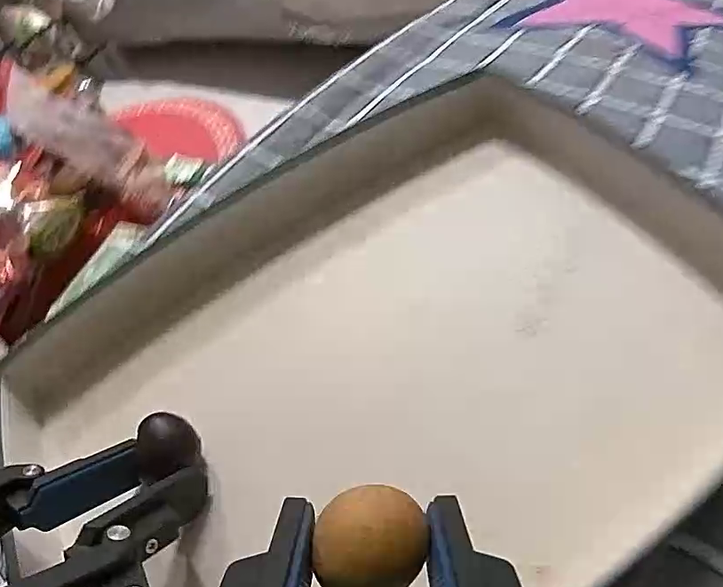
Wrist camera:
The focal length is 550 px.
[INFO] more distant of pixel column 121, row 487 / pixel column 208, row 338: pixel column 208, row 338
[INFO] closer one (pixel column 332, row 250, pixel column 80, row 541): pixel column 80, row 541
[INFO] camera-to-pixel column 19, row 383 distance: 22.2 centimetres
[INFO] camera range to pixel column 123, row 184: 63.1 centimetres
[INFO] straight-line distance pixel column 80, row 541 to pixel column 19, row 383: 12.9 centimetres
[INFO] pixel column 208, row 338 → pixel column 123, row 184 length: 49.1 centimetres
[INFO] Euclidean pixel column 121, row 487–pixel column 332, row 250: 13.3 centimetres
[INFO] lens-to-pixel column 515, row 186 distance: 24.1 centimetres
